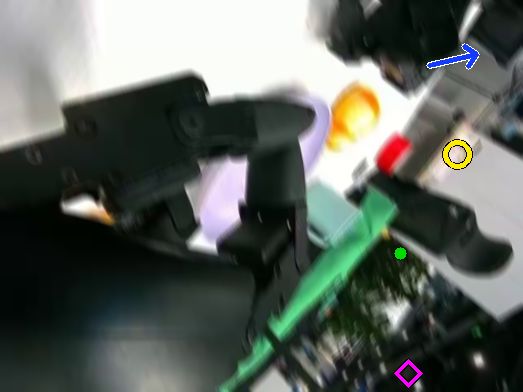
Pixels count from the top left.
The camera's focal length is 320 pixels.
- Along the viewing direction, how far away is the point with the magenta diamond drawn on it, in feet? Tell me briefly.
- Around 14.1 ft.
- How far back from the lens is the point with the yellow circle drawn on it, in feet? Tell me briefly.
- Looks like 7.2 ft.
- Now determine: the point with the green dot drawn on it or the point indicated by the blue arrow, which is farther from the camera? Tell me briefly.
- The point with the green dot drawn on it, by depth.
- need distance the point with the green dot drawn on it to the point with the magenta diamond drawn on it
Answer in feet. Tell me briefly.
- Estimated: 5.6 ft.
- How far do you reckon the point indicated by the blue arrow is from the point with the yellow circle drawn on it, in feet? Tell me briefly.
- ~2.4 ft
